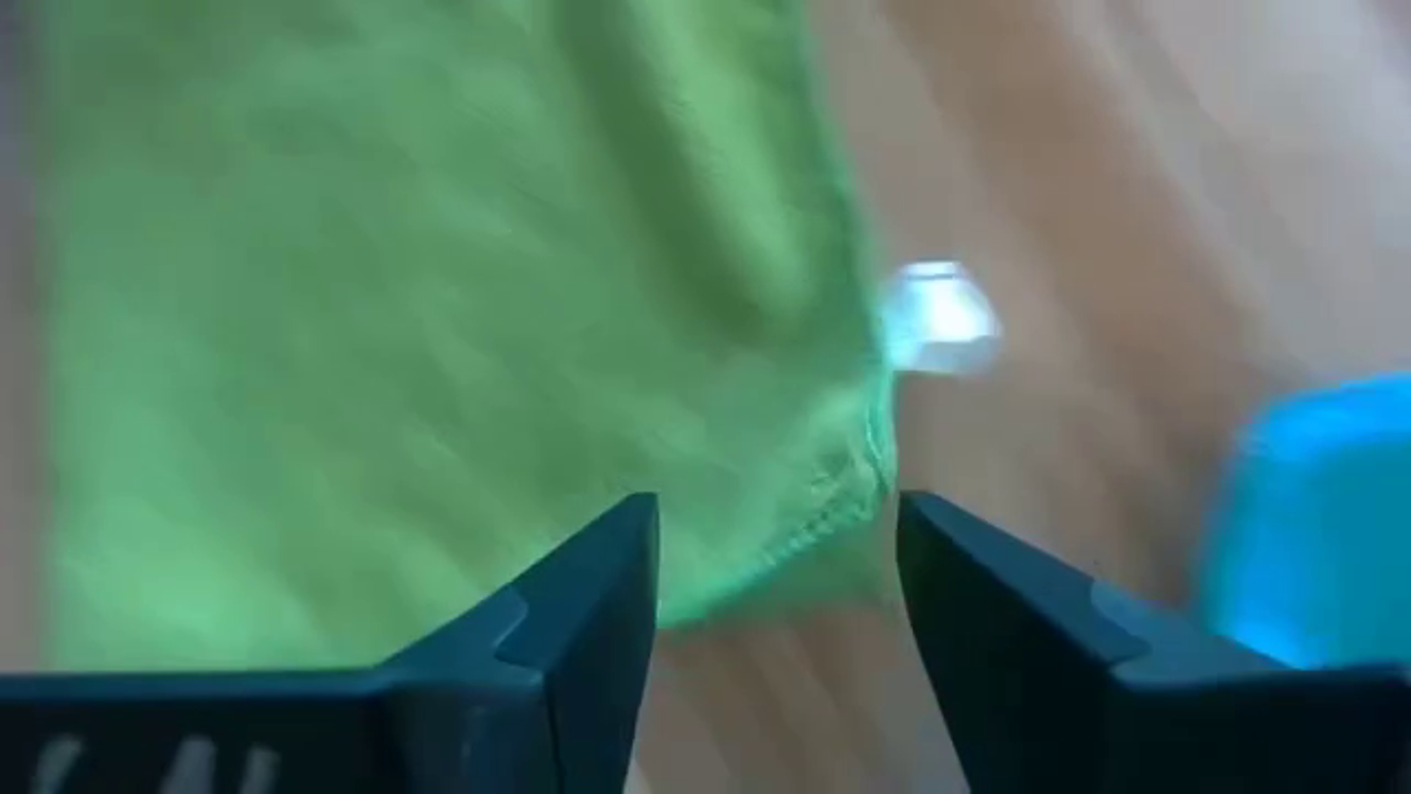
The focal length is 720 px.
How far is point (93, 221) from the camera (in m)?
0.186
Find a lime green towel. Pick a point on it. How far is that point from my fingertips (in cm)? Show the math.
Where the fingertips would meet: pixel (784, 521), depth: about 10.9 cm
Lime green towel: pixel (457, 241), depth: about 17.5 cm
Forward = object depth - fingertip depth = 17.5 - 10.9 = 6.6 cm
Right of the fingertips: about -7.4 cm
Down from the fingertips: about -5.7 cm
Total distance = sqrt(forward^2 + right^2 + down^2) = sqrt(6.6^2 + (-7.4)^2 + (-5.7)^2) = 11.4 cm
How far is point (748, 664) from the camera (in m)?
0.156
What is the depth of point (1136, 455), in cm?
15.3
